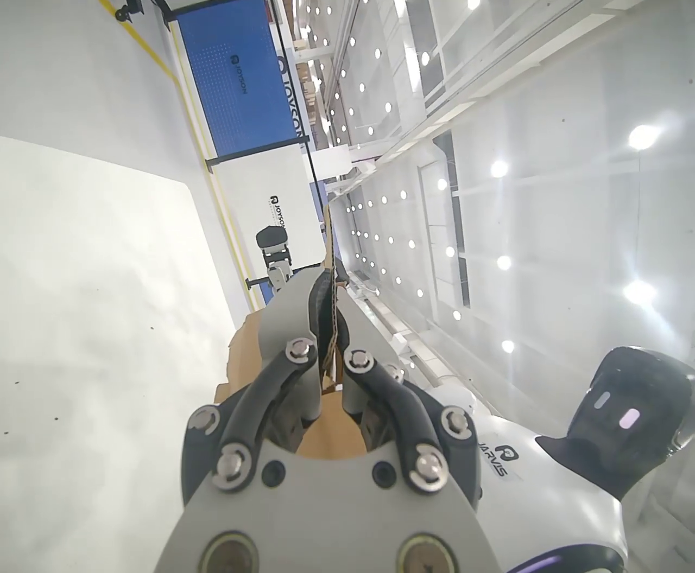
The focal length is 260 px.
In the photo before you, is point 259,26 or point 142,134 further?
point 259,26

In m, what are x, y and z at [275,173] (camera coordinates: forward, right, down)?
(2.846, -0.630, -1.293)

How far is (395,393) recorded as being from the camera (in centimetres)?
7.7

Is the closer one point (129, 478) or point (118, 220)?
point (129, 478)

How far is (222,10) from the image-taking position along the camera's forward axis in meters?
2.437

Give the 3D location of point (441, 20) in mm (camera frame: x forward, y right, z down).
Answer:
(3992, 1825, -4513)

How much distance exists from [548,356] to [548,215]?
223.8 cm

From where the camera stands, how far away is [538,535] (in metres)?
0.318

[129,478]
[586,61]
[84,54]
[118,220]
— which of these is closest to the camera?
[129,478]

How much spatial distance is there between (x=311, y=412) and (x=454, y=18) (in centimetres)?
604.0

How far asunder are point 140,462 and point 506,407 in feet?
20.407

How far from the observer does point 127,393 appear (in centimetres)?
32.1

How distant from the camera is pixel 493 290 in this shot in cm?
484.1

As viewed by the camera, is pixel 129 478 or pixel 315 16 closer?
pixel 129 478

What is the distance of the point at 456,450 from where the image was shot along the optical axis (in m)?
0.064

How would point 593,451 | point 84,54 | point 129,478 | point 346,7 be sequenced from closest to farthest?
point 129,478
point 593,451
point 84,54
point 346,7

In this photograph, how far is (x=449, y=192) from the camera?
533.4 centimetres

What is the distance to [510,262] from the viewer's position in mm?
4380

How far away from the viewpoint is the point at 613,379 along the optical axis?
1.385ft

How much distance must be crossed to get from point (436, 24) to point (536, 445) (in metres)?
6.213

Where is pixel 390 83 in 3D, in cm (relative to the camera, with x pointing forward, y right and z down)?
(548.1, 128.2, -452.3)

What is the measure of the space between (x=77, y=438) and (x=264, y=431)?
310 millimetres

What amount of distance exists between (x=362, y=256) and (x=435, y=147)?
12.374 ft
